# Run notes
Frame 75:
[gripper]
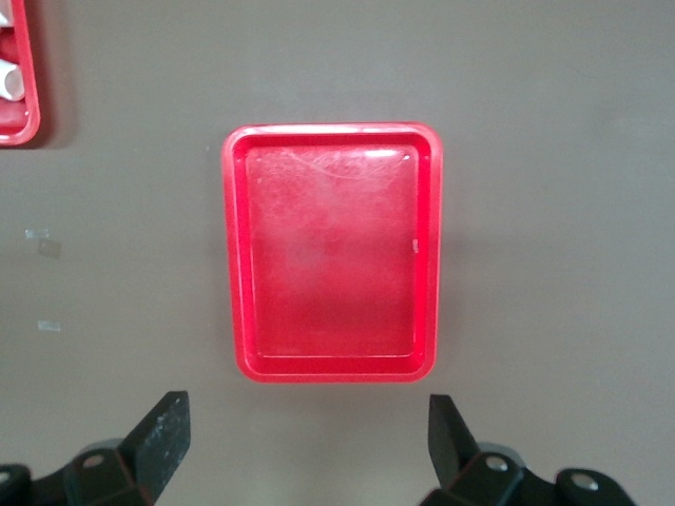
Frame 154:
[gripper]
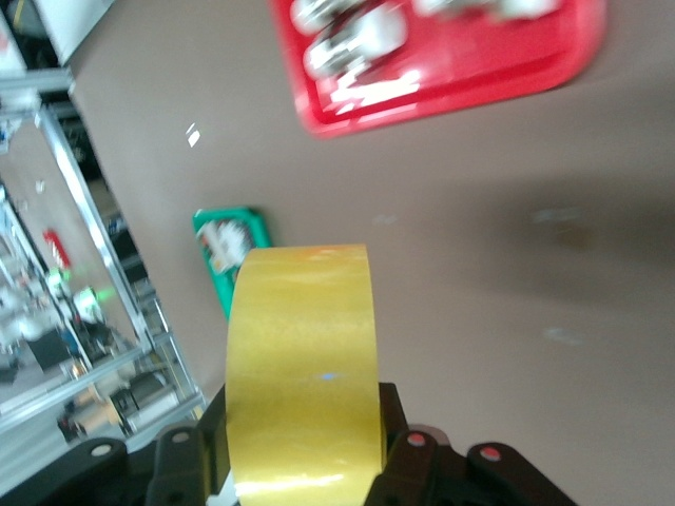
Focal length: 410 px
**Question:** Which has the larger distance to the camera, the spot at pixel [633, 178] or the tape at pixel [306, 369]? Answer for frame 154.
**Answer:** the spot at pixel [633, 178]

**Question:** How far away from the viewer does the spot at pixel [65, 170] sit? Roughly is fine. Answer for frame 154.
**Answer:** 181cm

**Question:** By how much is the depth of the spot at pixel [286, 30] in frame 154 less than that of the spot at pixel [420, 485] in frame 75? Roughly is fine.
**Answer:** 12cm

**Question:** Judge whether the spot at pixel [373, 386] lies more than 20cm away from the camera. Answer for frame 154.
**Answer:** no

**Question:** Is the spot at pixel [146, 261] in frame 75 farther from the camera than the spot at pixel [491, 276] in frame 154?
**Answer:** yes

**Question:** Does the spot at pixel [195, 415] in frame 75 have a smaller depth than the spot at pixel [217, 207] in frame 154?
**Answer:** yes

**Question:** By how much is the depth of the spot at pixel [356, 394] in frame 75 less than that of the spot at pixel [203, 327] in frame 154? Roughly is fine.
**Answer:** 66cm

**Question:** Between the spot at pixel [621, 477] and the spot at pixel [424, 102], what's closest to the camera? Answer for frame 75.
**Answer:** the spot at pixel [424, 102]

